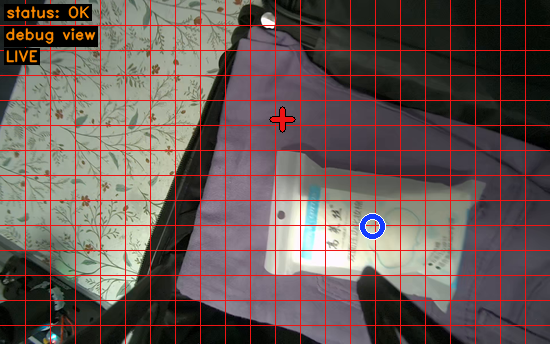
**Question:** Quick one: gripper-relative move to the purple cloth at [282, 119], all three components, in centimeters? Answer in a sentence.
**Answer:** Head 2 cm to the right, 4 cm up and 14 cm forward.

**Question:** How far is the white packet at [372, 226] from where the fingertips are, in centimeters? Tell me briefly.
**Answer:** Around 11 cm to the white packet at [372, 226].

